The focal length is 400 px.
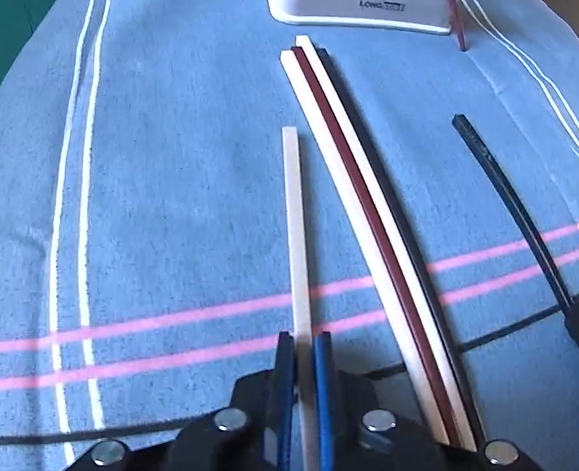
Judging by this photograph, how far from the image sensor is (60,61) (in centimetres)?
20.1

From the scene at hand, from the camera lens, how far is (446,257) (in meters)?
0.16

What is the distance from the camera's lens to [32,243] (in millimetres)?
141

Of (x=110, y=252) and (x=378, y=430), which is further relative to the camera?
(x=110, y=252)

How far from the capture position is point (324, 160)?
17.8 cm

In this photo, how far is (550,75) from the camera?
9.97 inches

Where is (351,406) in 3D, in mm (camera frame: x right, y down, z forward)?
(14, 39, 84)

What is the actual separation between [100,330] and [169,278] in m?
0.03

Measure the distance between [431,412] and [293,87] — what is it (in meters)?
0.17

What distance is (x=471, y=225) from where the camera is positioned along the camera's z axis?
0.17 m

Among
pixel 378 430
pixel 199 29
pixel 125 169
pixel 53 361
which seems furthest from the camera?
pixel 199 29

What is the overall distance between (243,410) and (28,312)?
10.2cm

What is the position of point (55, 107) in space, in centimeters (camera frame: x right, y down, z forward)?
(-12.8, -7.0, 18.0)

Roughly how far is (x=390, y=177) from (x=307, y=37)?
0.11m

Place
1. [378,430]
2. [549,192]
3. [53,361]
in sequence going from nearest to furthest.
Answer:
[378,430], [53,361], [549,192]

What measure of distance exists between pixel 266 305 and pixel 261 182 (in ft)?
0.18

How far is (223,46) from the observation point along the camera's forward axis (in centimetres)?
21.8

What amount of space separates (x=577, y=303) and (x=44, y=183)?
24.2cm

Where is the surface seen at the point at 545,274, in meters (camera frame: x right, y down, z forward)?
(0.123, 0.018, 0.161)

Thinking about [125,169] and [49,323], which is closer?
[49,323]

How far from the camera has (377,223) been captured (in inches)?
6.33

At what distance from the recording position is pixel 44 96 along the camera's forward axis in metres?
0.18

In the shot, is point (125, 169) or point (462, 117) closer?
point (125, 169)
